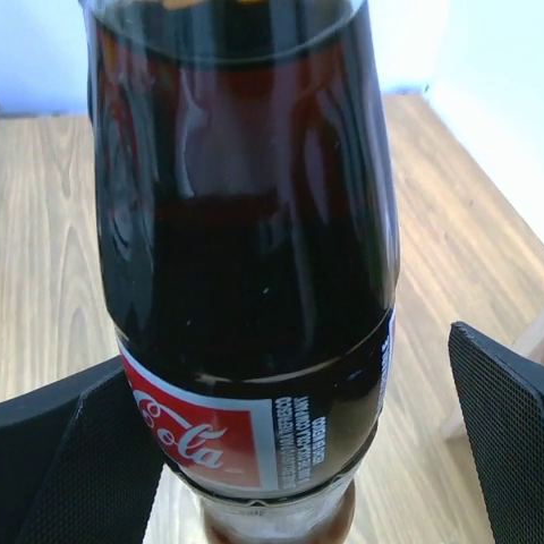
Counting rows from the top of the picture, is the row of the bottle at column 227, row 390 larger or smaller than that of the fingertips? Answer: larger
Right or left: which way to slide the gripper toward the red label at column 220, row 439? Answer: left
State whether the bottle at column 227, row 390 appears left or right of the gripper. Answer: left
